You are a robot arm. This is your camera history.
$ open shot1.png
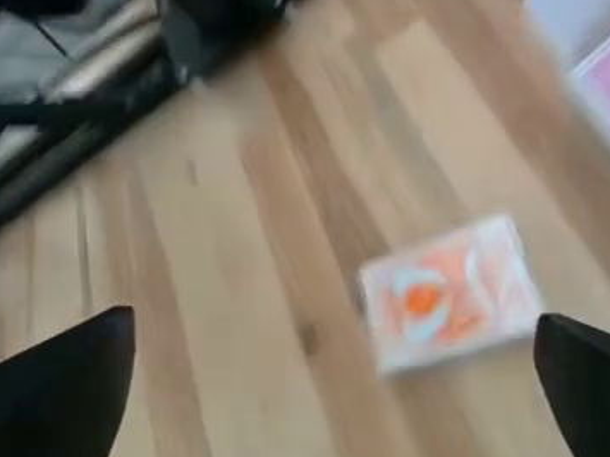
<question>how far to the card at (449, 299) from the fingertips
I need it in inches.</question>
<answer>roughly 8.4 inches</answer>
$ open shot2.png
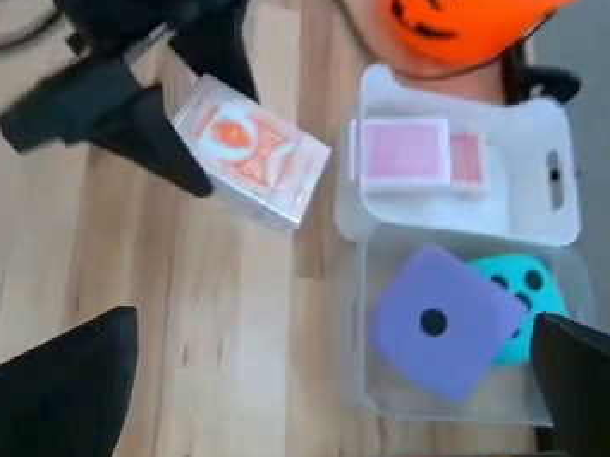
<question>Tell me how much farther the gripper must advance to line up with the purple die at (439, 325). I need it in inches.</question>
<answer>roughly 8.4 inches</answer>
